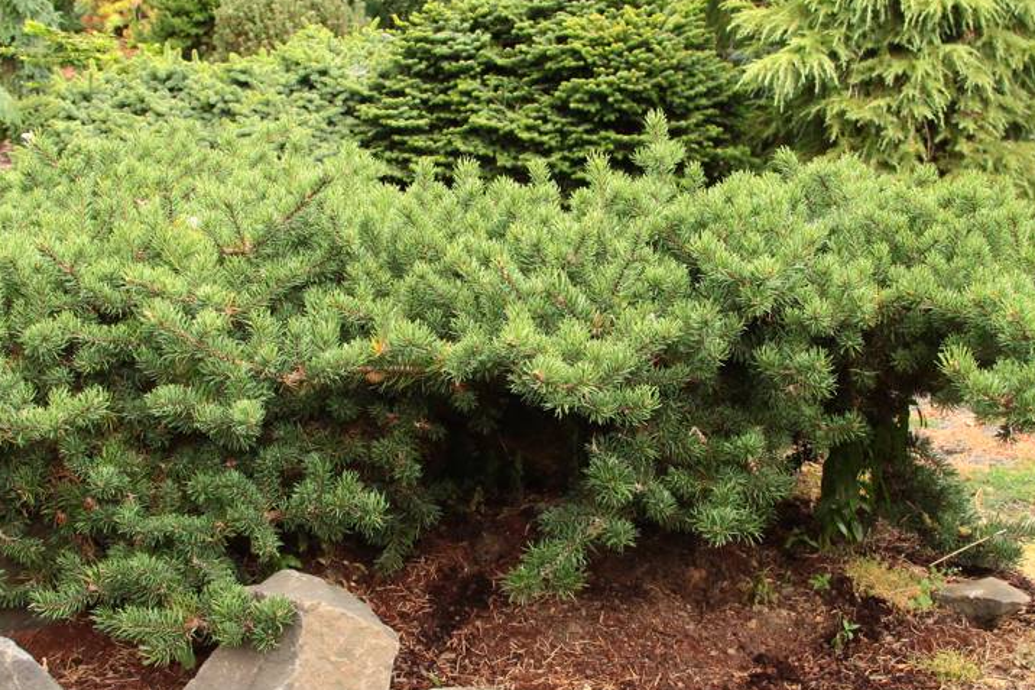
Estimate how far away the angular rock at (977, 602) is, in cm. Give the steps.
Edge pixels: (935, 596), (1030, 603)
Real span ~ 28.4 cm
Span in the image = sqrt((1030 - 935)**2 + (603 - 596)**2) = 95 px
Focal length ~ 1320 px
Distance from the camera = focal length * real span / span in the image = 1320 * 28.4 / 95 = 394.6 cm
